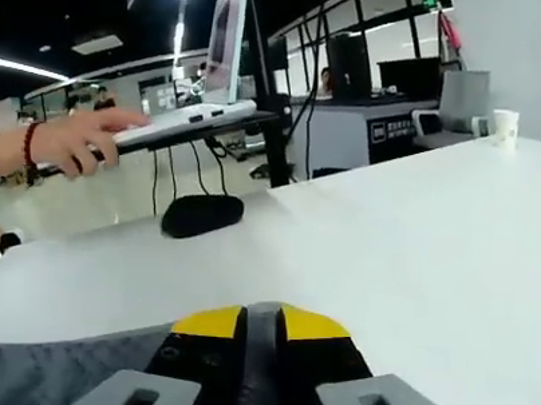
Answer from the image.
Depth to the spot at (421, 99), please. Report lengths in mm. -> about 1929 mm
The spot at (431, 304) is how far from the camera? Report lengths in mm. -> about 167 mm
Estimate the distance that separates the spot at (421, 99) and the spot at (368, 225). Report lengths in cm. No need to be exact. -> about 214 cm
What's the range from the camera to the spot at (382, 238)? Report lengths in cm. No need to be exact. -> about 26 cm
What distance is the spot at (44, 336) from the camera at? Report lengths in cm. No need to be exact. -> about 16 cm
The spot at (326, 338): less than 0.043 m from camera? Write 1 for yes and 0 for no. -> 0
